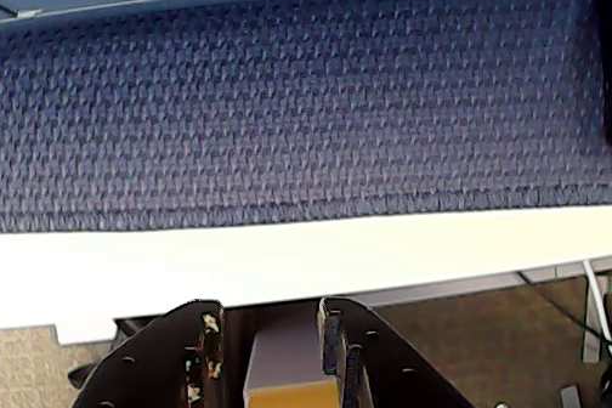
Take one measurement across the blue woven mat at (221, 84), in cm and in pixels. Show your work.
True size ≈ 7.1 cm
Edges: (217, 5), (230, 224)
Apparent size = √((230 − 217)² + (224 − 5)²) = 219 px
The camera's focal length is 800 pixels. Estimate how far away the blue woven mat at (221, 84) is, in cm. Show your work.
Depth = focal length × true size / apparent size = 800 × 7.1 / 219 = 25.9 cm
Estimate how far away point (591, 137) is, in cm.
25.5
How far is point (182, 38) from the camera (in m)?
0.255
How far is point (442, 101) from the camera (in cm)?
25.5
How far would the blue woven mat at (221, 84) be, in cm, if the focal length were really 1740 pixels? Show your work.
Depth = focal length × true size / apparent size = 1740 × 7.1 / 219 = 56.4 cm
